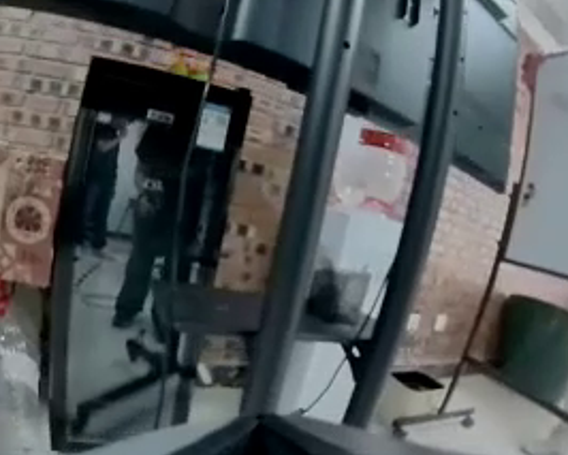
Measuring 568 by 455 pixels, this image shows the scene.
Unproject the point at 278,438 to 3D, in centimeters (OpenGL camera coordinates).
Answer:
(0.0, -6.8, -9.0)

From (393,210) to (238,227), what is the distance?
0.534 metres

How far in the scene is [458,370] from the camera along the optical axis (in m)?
1.219

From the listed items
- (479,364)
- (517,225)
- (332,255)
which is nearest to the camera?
(332,255)

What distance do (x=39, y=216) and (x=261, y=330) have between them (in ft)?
1.772

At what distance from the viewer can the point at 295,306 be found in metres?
0.355

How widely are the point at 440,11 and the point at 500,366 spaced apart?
2428 mm

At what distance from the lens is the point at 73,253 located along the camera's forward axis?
0.589 m

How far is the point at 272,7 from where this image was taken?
0.392 meters

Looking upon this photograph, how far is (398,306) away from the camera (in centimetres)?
46.0

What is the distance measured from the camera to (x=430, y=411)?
1.176 m

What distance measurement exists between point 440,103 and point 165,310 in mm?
491

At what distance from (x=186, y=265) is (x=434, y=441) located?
1.234 meters

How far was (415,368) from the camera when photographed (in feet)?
5.557

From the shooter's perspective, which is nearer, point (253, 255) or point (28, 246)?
point (28, 246)

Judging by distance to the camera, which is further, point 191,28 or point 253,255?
point 253,255

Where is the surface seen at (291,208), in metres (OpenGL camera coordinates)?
(0.009, 0.021, -0.356)

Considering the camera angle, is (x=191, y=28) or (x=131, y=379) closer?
(x=191, y=28)

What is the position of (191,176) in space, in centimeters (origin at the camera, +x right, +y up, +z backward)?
(-19.9, 11.4, -67.9)

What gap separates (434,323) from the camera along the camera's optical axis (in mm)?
1703

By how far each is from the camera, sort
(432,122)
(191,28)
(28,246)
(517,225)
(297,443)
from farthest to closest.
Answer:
(517,225) > (28,246) > (432,122) > (191,28) > (297,443)

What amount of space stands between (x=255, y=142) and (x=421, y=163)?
76.8cm

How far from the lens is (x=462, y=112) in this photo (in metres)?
0.614
